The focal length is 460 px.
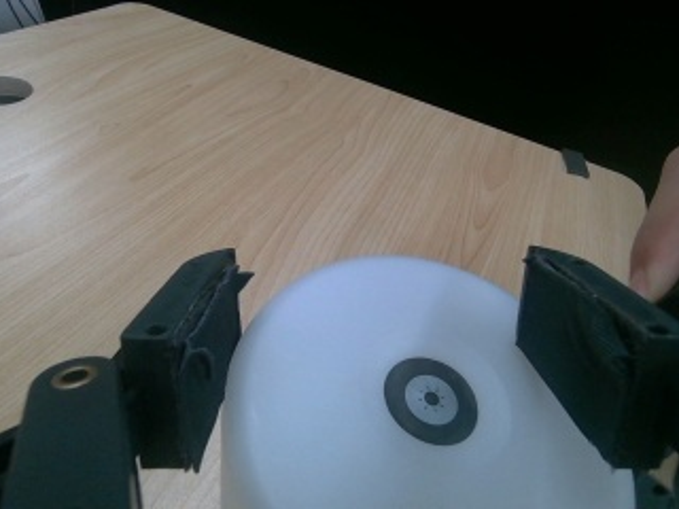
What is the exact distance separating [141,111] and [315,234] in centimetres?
19.0

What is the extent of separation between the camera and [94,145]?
327 mm

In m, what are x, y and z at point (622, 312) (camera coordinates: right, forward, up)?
(0.046, 0.075, -0.009)

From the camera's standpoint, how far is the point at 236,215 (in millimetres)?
302

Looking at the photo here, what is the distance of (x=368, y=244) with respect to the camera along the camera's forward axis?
0.306 m

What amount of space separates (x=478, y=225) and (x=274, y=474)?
0.301 metres

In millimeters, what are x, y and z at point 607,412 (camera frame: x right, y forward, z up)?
(43, 75, -26)

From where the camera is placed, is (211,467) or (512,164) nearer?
(211,467)

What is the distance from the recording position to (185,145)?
348 mm

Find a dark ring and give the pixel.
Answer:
(429, 401)

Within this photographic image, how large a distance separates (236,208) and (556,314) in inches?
9.75

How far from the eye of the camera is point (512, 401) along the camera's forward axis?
0.090 meters

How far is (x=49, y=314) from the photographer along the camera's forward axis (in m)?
0.223

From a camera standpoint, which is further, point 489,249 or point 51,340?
point 489,249

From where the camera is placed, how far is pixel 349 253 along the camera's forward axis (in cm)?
29.5

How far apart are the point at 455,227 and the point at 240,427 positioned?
0.282m

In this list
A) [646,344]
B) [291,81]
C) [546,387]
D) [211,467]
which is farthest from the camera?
[291,81]

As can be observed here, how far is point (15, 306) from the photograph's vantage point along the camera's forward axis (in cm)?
22.2
